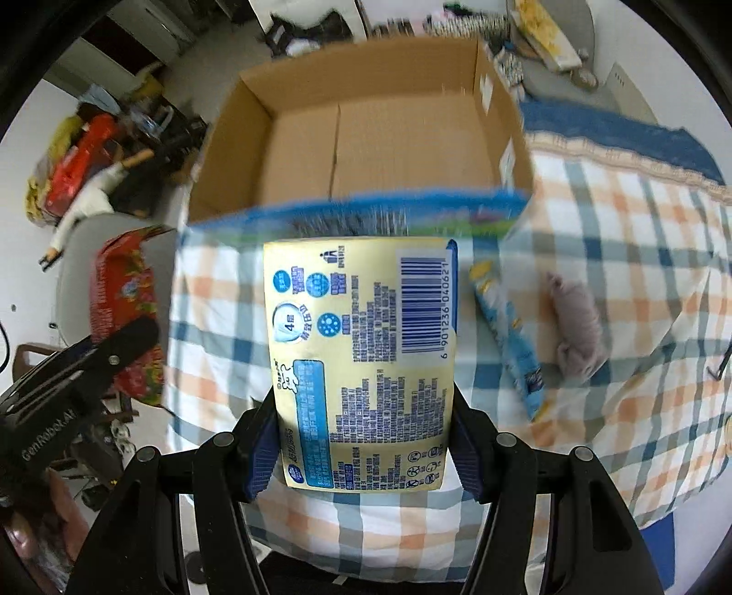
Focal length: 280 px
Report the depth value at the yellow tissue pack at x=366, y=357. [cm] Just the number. 8.1
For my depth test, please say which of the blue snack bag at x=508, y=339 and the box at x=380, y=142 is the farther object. box
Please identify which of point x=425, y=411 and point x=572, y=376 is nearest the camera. point x=425, y=411
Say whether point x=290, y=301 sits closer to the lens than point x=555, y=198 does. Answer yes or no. yes
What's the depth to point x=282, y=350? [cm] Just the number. 8.4
